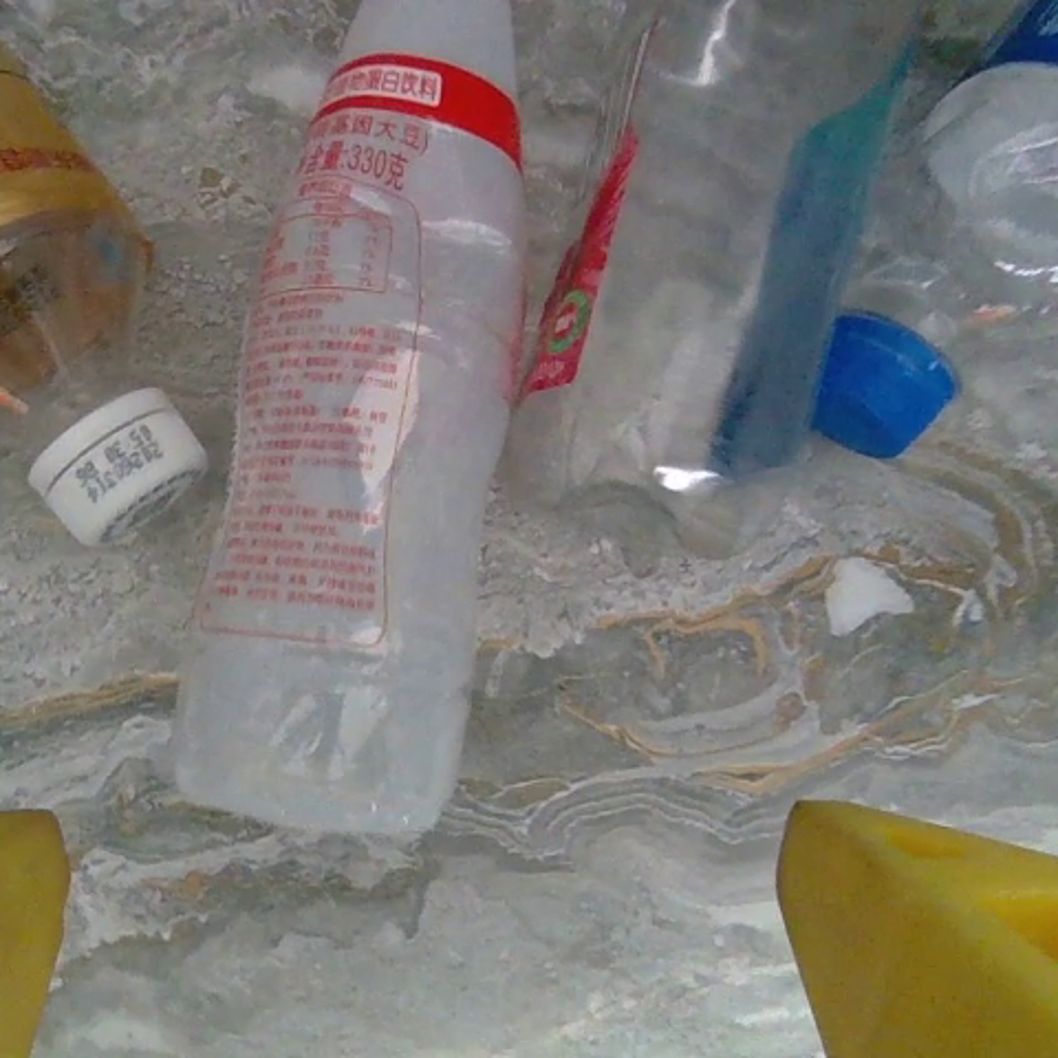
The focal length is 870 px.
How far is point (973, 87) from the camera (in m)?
0.176
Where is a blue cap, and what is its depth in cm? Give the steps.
Location: (889, 380)
Endpoints: (851, 449), (910, 330)
Size in pixels = √((910 − 851)² + (449 − 330)²) = 133 px
Real size ≈ 2.8 cm
Distance from the camera = focal length × real size / size in pixels = 870 × 2.8 / 133 = 18.3 cm
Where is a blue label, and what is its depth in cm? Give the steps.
Location: (765, 419)
Endpoints: (750, 473), (853, 104)
Size in pixels = √((853 − 750)² + (473 − 104)²) = 383 px
Real size ≈ 7.6 cm
Distance from the camera = focal length × real size / size in pixels = 870 × 7.6 / 383 = 17.3 cm
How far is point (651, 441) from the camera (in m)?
0.157
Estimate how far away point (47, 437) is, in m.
0.157
